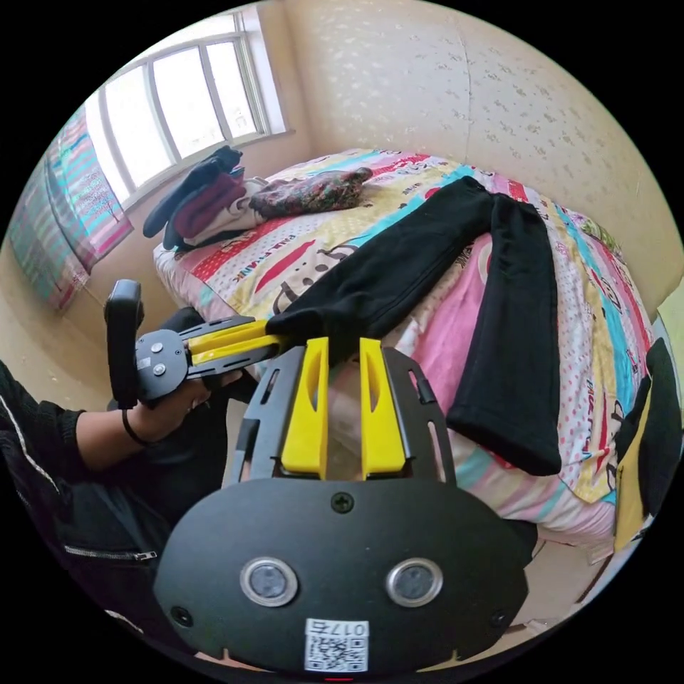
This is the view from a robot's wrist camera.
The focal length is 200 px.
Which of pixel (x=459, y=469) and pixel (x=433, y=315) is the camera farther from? pixel (x=433, y=315)
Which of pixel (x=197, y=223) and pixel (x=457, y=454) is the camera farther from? pixel (x=197, y=223)
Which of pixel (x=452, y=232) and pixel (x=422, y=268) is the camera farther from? pixel (x=452, y=232)
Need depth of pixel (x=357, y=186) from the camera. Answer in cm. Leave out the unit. 47.1
